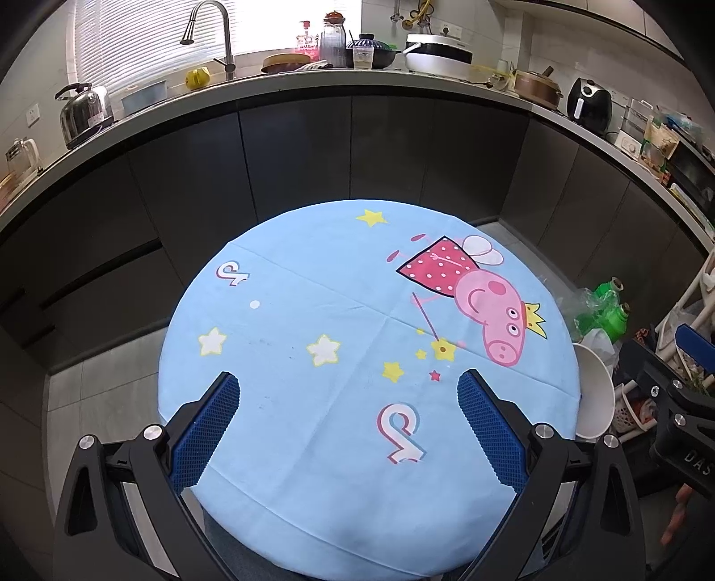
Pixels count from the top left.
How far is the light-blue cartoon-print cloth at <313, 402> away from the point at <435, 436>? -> The estimated distance from the point at <435, 436> to the light-blue cartoon-print cloth at <313, 402> is 12.6 cm.
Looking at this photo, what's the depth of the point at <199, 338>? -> The estimated depth of the point at <199, 338> from the camera is 29.9 cm.
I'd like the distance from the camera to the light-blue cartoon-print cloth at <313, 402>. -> Measured from the camera, the light-blue cartoon-print cloth at <313, 402> is 25.8 cm away.
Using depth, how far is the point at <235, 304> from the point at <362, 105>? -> In the real scene, the point at <235, 304> and the point at <362, 105> are separated by 73.0 cm, point to point.
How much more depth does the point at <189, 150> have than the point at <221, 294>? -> With the point at <221, 294> set to zero depth, the point at <189, 150> sits at 22.6 cm.
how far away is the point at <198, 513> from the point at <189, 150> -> The actual distance between the point at <189, 150> and the point at <198, 513> is close to 108.2 cm.
